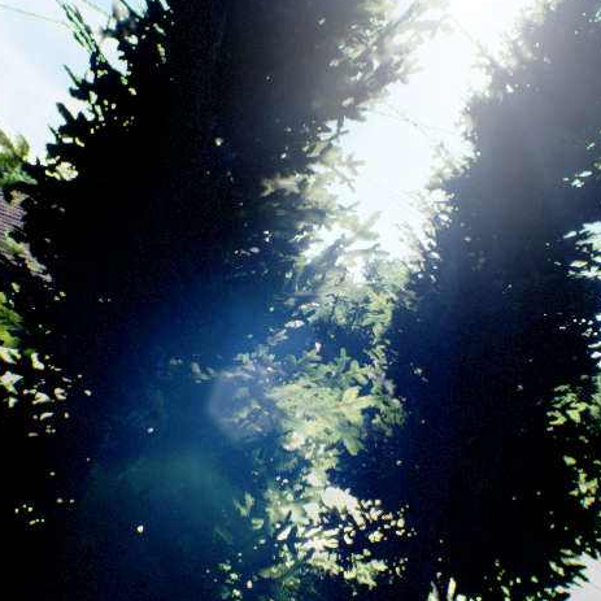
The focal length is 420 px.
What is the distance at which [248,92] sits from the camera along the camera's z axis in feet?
15.4

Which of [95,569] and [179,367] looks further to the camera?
[179,367]

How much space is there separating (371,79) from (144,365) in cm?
445

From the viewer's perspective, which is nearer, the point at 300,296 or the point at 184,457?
the point at 184,457

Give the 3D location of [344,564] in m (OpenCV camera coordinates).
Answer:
(0.66, 3.95, 6.10)

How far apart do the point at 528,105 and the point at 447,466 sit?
639 cm

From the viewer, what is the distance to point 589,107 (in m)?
7.33

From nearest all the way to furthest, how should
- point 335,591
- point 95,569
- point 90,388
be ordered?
point 95,569
point 90,388
point 335,591

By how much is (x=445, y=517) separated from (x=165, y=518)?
4093 mm

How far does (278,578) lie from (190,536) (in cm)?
97

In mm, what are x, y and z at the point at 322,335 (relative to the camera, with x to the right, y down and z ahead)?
(2121, 3477, 40069)

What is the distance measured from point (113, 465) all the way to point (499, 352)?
5531 millimetres

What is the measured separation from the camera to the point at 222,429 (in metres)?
3.31

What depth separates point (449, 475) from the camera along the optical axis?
6.09 m

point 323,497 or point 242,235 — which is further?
point 323,497

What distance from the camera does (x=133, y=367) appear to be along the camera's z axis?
4414 millimetres

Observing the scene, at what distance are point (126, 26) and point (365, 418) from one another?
7.17 m

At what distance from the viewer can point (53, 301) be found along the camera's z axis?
3786mm

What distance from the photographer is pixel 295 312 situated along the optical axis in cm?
540

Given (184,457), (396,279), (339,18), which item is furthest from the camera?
(396,279)

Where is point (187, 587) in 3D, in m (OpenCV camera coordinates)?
(-0.94, 2.38, 3.35)

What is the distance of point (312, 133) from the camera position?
166 inches

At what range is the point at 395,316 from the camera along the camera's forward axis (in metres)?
7.28
